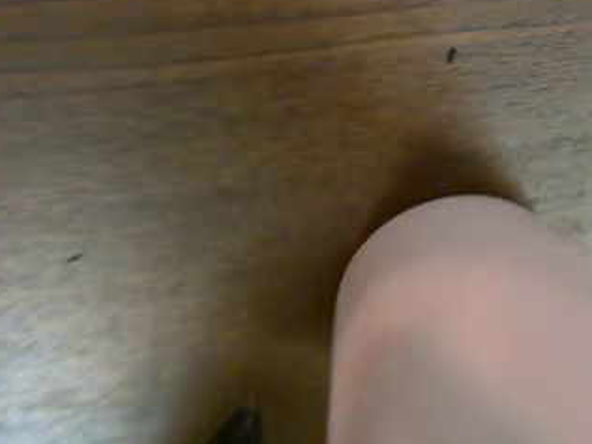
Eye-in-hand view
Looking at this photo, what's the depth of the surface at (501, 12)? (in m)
Maybe 0.119 m.
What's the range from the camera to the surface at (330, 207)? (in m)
The depth is 0.140 m.
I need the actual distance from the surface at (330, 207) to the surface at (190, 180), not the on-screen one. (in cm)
Looks like 3.2 cm.
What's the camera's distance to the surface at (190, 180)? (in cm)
About 13.6 cm.
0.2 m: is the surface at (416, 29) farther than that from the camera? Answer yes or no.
no
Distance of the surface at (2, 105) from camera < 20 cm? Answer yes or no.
yes
